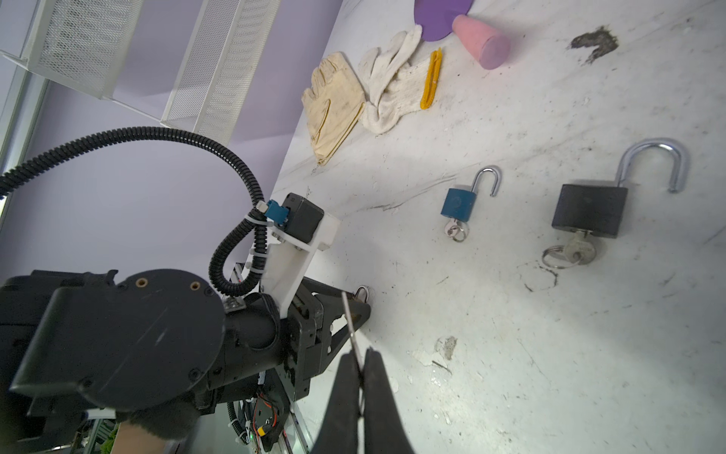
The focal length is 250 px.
Prompt: How far does the point at (129, 348) lie from the point of view of this shot in inches? Tell me briefly.
Response: Looks like 4.5 inches.

Prompt: Is the point at (81, 104) or is the point at (573, 106) the farther one from the camera? Tell me briefly.
Response: My answer is the point at (81, 104).

Prompt: how far is the point at (250, 48) from the point at (573, 106) in real life
Answer in inches. Tell me briefly.
Response: My estimate is 17.9 inches.

Prompt: What's the depth of the point at (346, 51) in this frame in inches? Tell me briefly.
Response: Close to 19.8 inches.

Prompt: Checking: how far is the point at (216, 92) from my camera right now in inches? Tell me briefly.
Response: 15.9 inches from the camera.

